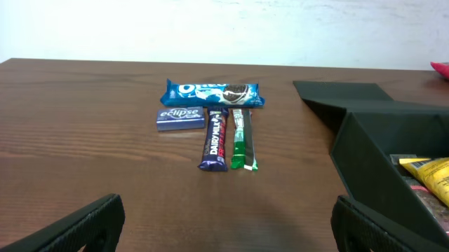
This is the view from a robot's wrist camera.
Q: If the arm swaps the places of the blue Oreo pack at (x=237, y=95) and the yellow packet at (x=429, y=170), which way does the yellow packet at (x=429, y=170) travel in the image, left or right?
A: left
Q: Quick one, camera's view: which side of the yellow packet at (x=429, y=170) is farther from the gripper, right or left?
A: right
